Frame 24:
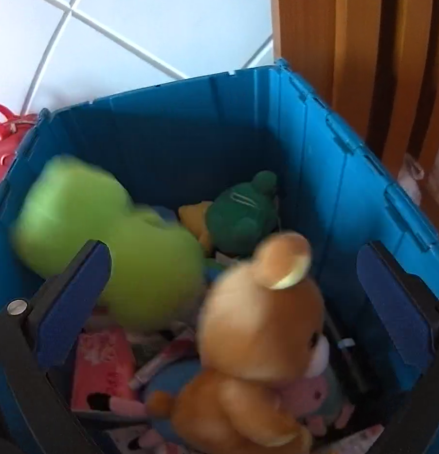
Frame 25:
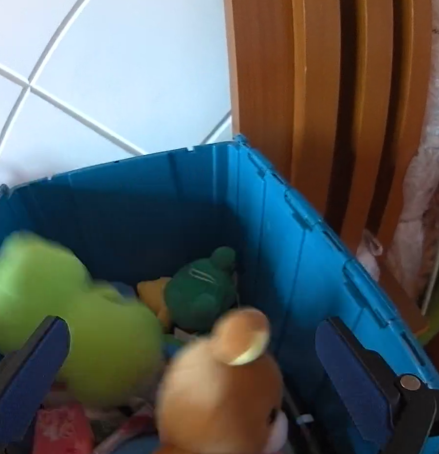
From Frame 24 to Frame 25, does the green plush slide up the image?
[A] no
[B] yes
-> A
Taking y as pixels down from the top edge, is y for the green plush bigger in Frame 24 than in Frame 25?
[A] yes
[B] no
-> B
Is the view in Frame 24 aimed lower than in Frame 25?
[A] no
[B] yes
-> B
